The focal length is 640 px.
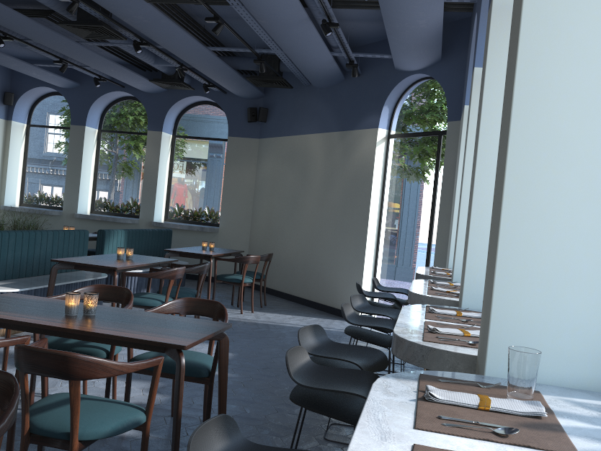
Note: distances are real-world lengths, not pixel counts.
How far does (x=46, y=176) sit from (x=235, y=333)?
7.63 meters

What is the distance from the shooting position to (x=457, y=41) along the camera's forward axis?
762 cm

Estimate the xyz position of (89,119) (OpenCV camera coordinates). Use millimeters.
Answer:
(-4085, -2060, 12319)

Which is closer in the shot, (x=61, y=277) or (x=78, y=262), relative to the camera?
(x=78, y=262)

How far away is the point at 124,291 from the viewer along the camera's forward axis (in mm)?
4387

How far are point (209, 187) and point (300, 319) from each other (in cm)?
452

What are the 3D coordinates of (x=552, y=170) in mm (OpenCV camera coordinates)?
(722, -158, 1840)

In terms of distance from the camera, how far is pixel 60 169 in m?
12.9

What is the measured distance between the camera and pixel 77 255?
770 cm

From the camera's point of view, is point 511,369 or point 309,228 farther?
point 309,228

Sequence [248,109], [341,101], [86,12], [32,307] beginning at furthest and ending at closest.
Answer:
[248,109] > [341,101] > [86,12] > [32,307]

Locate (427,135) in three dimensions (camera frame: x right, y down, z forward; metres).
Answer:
(1.63, -1.15, 8.21)

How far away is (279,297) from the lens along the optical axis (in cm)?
1049

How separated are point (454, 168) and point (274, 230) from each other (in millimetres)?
4064

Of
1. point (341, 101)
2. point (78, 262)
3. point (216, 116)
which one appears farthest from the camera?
point (216, 116)

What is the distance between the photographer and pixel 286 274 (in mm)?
10428

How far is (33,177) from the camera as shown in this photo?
13005mm

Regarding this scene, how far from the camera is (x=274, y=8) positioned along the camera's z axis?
621 cm

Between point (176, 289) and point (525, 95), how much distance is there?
5.38 meters

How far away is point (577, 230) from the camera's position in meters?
1.83

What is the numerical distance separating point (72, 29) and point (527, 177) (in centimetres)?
724

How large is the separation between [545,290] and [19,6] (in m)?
8.99

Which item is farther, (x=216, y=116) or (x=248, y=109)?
(x=216, y=116)
